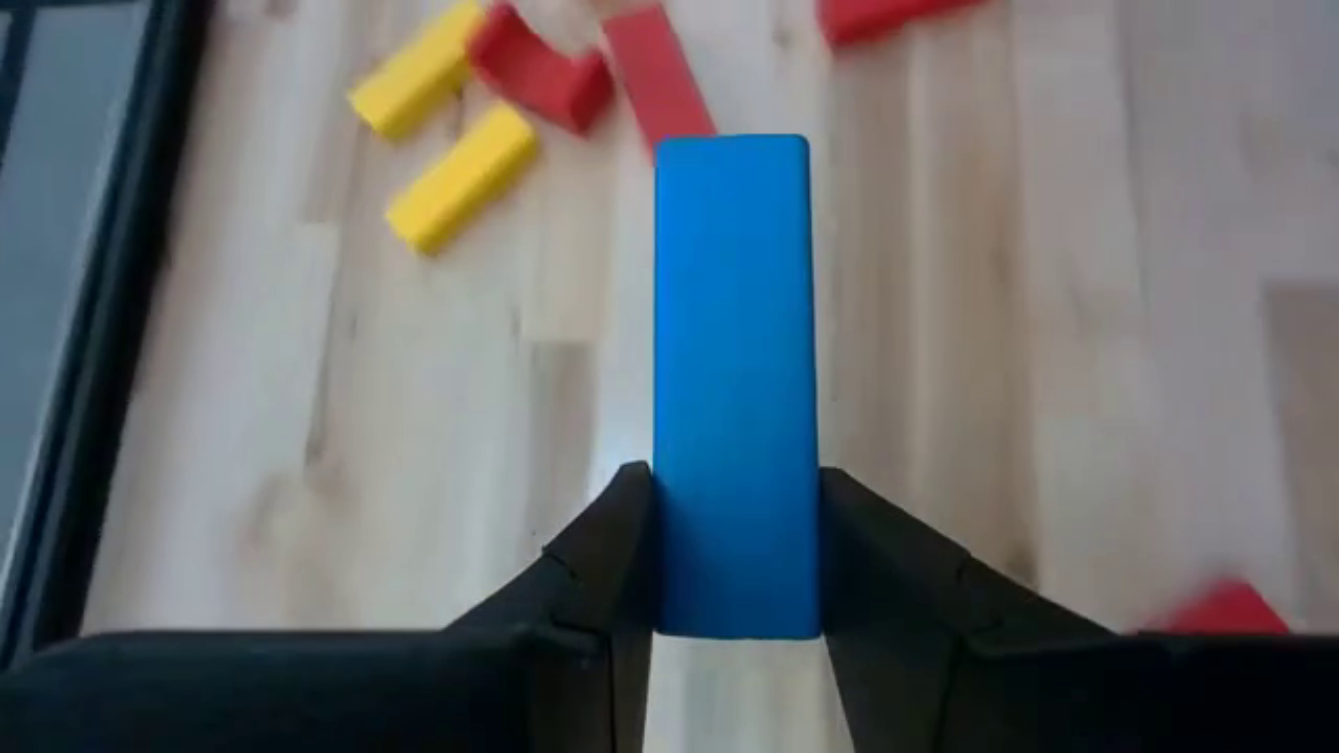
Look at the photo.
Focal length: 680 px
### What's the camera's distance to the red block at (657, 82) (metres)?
Depth: 0.299 metres.

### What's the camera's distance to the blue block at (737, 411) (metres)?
Depth: 0.098 metres.

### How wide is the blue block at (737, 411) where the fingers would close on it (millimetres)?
Somewhere near 23 millimetres.

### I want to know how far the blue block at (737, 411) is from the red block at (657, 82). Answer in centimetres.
Approximately 24.4 centimetres.

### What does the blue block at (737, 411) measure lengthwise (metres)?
0.074 metres, roughly.

